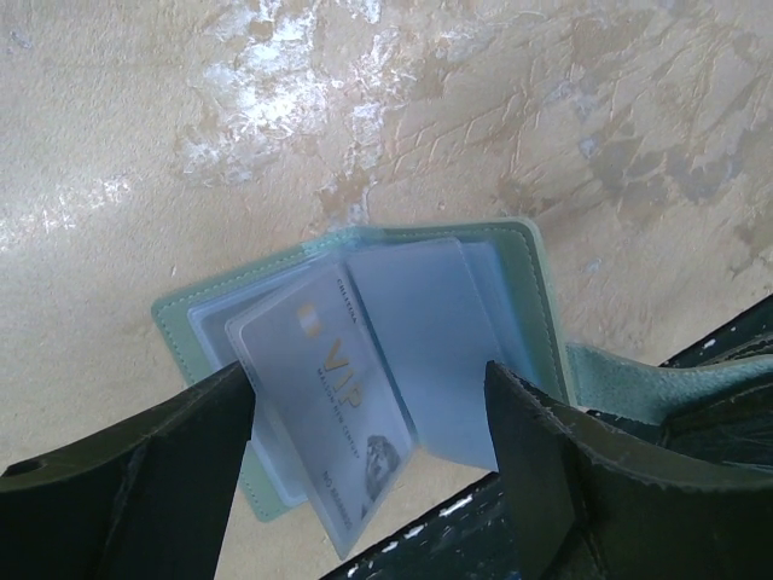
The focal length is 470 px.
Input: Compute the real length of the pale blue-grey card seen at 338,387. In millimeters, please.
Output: roughly 85 millimeters
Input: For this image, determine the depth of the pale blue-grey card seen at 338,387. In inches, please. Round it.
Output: roughly 7 inches
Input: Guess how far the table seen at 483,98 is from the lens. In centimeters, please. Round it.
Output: roughly 19 centimeters
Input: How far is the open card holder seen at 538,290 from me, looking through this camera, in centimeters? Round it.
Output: roughly 13 centimeters
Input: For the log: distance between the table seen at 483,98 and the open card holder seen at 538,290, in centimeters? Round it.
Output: roughly 9 centimeters
